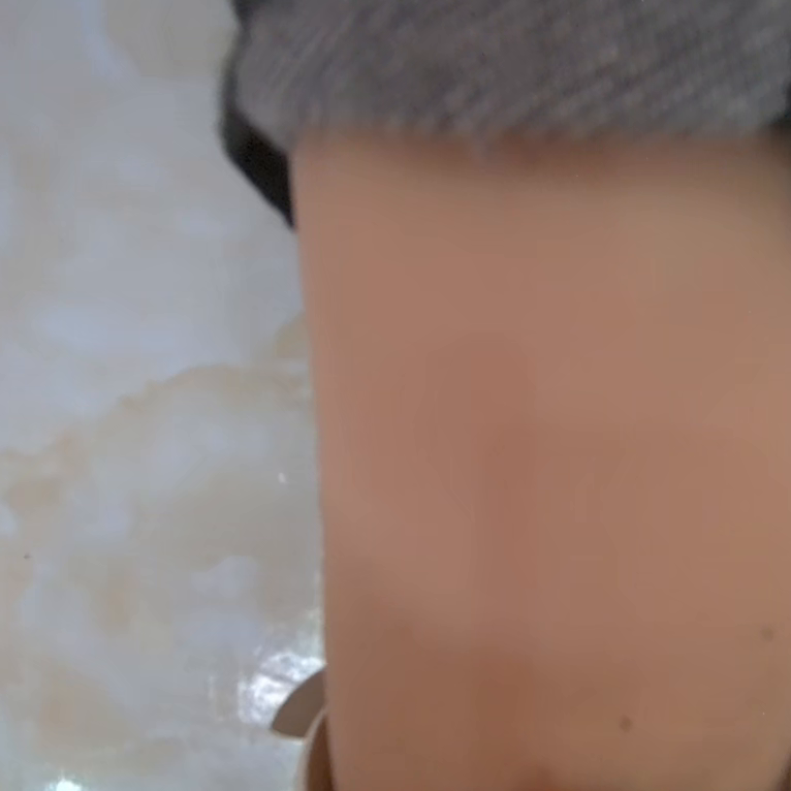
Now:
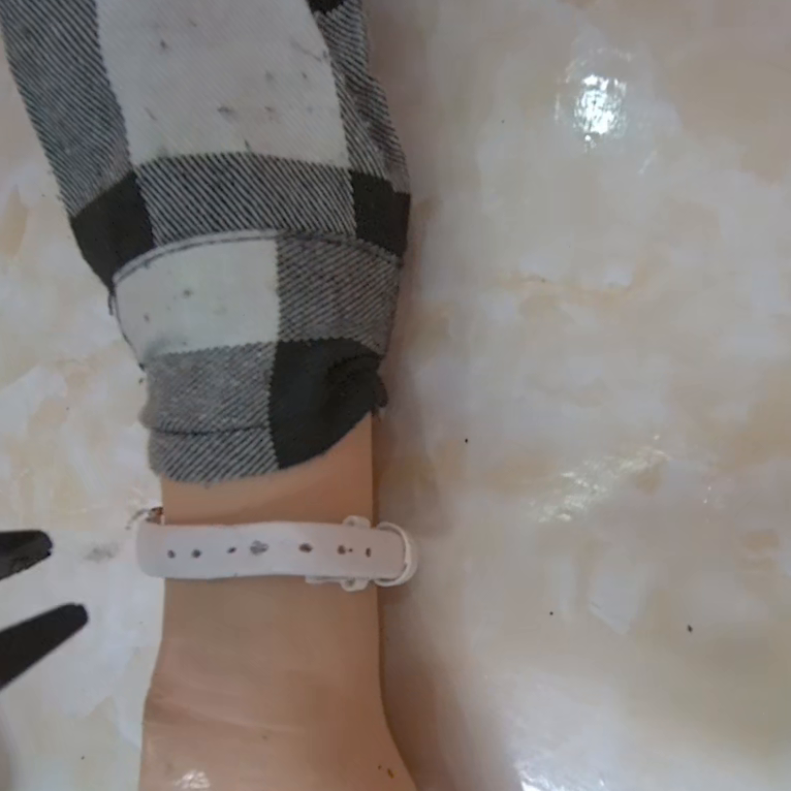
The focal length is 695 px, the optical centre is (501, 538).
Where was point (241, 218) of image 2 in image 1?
moved
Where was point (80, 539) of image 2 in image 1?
[156, 778]
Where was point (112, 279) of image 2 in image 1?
moved
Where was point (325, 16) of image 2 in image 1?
moved
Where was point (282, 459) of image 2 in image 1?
moved
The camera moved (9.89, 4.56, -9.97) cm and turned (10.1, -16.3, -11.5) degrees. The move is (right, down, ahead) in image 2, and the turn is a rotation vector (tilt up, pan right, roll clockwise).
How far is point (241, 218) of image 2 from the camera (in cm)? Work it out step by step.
Same point in image 1: it moved, so can't triangulate
Depth by eye ≈ 12.8 cm
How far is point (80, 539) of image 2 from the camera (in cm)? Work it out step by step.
Same point in image 1: (156, 778)
Lens distortion: small, but non-square pixels can throw off triangulation
Depth by eye ≈ 21.2 cm
